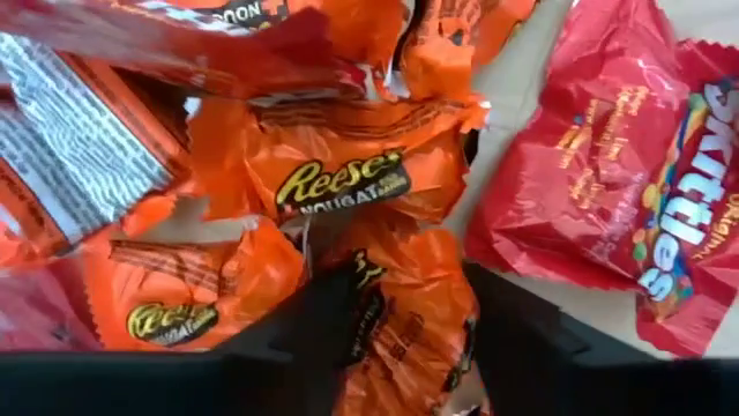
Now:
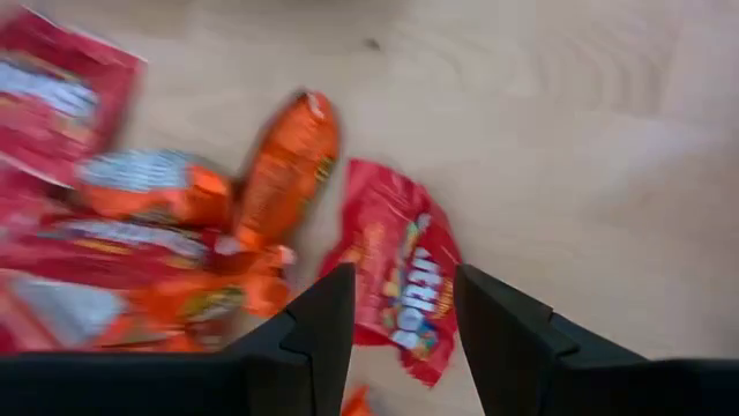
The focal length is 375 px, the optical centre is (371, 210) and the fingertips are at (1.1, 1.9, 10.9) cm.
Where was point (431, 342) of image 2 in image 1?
[686, 293]
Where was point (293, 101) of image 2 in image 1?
out of view
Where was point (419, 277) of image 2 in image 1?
[695, 186]
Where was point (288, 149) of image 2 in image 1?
out of view
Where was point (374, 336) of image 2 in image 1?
[613, 276]
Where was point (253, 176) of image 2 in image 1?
out of view
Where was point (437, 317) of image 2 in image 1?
[699, 255]
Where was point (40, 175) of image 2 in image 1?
out of view
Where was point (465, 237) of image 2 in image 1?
out of view
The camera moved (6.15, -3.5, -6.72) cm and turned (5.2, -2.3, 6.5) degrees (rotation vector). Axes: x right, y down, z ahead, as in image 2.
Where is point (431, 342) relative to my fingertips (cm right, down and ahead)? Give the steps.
Same point in image 1: (686, 293)
Lens distortion: small
With the camera's turn undone = (686, 293) rotated by (-5.2, 2.3, -6.5) degrees = (729, 294)
Shift in x = 729 - 431 = 298 px
Pixels from centre = 729 - 371 = 358 px
Depth = (focal length * move right - pixels from centre * move ahead) / shift = (375 * 6.15 - 358 * (-6.72)) / 298 = (2306.25 - (-2405.76)) / 298 = 4712.01 / 298 = 15.8 cm
Right of the camera = (x - centre x) * depth / focal length = (431 - 371) * 15.8 / 375 = 2.5 cm
Down from the camera = (y - centre y) * depth / focal length = (342 - 210) * 15.8 / 375 = 5.6 cm
Offset = (right, down, depth) - fingertips = (2.5, 5.6, 15.8) - (1.1, 1.9, 10.9) = (1.4, 3.7, 4.9) cm
Between the fingers? no
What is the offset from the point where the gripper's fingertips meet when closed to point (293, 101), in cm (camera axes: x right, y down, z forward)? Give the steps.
Same point in image 1: out of view, so can't triangulate
Depth: about 16.0 cm
Right of the camera = (x - centre x) * depth / focal length = (293 - 371) * 16.0 / 375 = -3.3 cm
Down from the camera = (y - centre y) * depth / focal length = (101 - 210) * 16.0 / 375 = -4.7 cm
Offset = (right, down, depth) - fingertips = (-3.3, -4.7, 16.0) - (1.1, 1.9, 10.9) = (-4.4, -6.6, 5.1) cm
Between the fingers? no
